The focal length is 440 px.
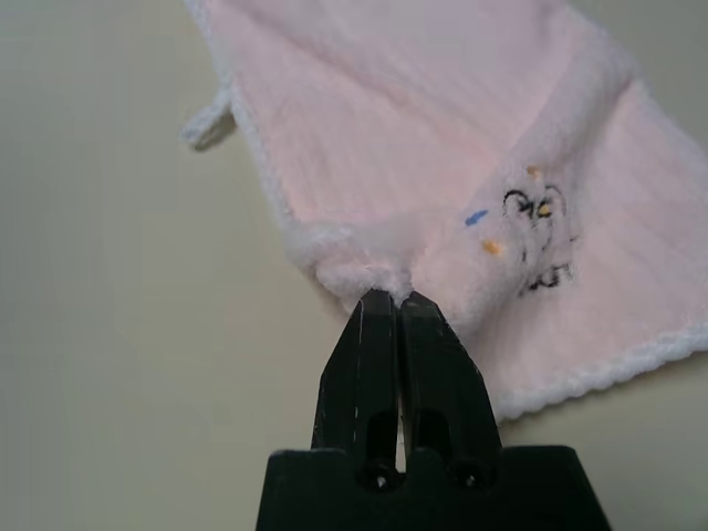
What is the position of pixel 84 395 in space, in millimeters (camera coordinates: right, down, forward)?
(-103, 51, 170)

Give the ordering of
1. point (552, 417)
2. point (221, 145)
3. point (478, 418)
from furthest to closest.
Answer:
point (221, 145) → point (552, 417) → point (478, 418)

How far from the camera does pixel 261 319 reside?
184 millimetres

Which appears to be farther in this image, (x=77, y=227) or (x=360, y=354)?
(x=77, y=227)

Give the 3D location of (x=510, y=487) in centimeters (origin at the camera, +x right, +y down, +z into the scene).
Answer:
(2.3, 3.2, 6.3)

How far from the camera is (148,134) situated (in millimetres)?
235

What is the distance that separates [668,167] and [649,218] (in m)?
0.03

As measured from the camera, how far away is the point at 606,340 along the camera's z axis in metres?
0.15

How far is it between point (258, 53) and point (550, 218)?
0.16m

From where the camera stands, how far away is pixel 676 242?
0.537 feet

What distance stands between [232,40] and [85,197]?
0.11m

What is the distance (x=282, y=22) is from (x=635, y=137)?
0.581 feet

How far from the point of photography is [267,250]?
200 millimetres

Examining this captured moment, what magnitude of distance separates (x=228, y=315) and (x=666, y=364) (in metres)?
0.18

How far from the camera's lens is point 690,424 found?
0.16 m

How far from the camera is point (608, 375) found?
15.1 cm

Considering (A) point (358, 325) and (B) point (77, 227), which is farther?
(B) point (77, 227)

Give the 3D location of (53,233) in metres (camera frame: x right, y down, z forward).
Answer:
(-0.140, -0.015, 0.205)

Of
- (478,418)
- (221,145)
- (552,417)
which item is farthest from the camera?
(221,145)

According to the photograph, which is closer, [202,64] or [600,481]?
[600,481]

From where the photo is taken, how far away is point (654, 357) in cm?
15.3

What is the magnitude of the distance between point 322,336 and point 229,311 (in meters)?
0.04

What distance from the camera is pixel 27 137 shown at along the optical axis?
0.23 m
